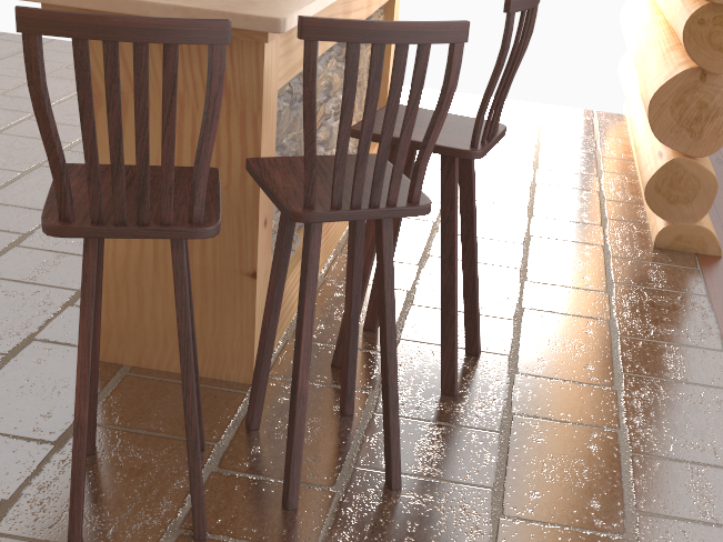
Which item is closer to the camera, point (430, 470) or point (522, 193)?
point (430, 470)

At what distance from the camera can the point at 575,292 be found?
4.11m

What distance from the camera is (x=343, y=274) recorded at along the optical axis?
4108 millimetres

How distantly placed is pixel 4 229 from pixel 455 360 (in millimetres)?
2143

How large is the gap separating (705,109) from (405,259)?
1.53 meters

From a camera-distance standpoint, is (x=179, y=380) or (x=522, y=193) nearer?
(x=179, y=380)

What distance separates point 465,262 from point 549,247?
1.28 meters

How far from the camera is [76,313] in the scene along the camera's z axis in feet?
11.9

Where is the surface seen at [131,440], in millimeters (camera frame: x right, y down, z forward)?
(-668, 494, 2940)

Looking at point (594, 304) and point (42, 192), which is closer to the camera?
point (594, 304)

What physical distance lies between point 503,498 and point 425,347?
892 mm

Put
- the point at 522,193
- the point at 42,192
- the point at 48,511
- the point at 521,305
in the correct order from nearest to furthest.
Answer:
the point at 48,511
the point at 521,305
the point at 42,192
the point at 522,193

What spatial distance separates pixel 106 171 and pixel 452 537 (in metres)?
1.30

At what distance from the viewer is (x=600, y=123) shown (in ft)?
22.0

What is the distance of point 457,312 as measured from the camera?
10.5 ft

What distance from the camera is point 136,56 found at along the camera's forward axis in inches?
78.1

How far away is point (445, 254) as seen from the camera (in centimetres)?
314

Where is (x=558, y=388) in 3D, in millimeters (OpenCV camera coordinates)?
(681, 406, 3373)

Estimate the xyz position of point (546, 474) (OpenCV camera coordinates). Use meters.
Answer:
(0.55, 0.61, 2.90)

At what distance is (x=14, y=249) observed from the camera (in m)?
4.10

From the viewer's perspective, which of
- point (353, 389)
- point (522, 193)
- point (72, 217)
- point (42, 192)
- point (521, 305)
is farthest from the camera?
point (522, 193)

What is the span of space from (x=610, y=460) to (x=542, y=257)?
5.22 feet

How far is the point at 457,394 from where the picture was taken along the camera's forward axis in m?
3.29
